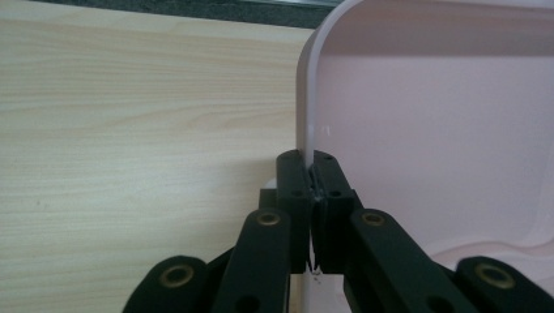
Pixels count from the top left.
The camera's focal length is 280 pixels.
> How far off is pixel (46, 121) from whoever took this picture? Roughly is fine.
around 23 cm
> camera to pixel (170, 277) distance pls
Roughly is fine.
around 6 cm
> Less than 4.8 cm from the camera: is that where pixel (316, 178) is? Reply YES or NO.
NO
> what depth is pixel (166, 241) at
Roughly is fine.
around 24 cm
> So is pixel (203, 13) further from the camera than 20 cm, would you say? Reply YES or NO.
YES
